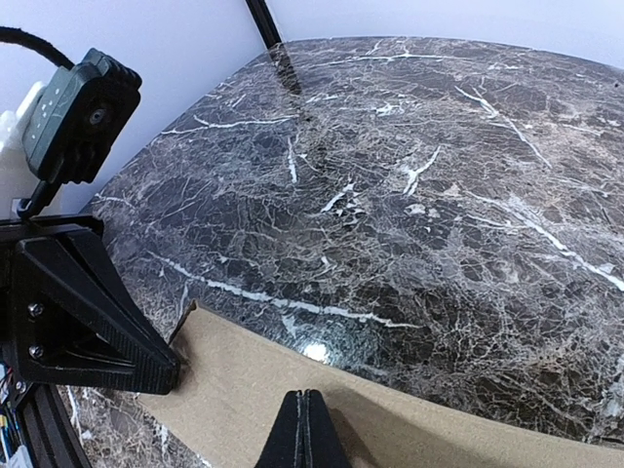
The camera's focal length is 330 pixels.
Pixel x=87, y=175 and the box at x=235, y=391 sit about 10.7 centimeters from each other.
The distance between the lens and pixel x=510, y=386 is 15.0 centimeters.
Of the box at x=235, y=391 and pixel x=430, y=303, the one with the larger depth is pixel x=430, y=303.
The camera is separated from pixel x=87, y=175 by 12.2 centimeters.
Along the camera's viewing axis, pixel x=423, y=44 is 45.1 centimeters out.
